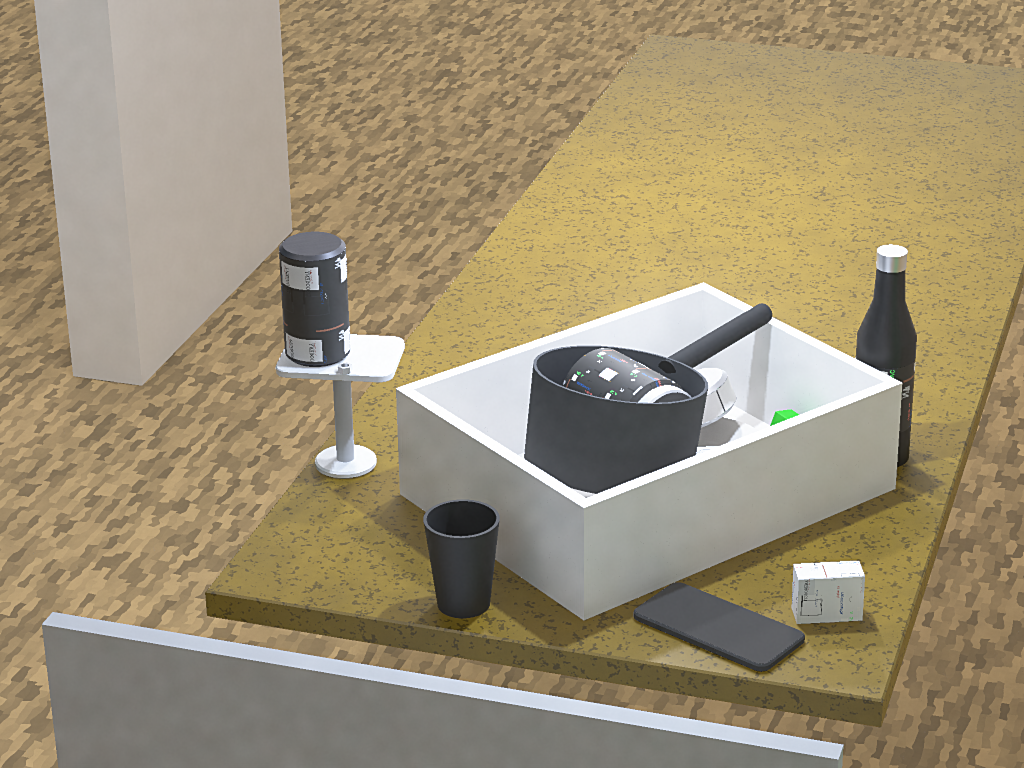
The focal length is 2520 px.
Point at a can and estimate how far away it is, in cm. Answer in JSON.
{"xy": [314, 298], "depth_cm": 247.6}
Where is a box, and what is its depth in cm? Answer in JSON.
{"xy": [828, 592], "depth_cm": 230.5}
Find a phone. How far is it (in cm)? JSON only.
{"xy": [719, 626], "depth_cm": 230.2}
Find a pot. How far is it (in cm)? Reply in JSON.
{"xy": [618, 429], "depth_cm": 235.1}
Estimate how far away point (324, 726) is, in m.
2.039
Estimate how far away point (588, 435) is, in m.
2.358
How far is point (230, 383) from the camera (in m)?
4.792
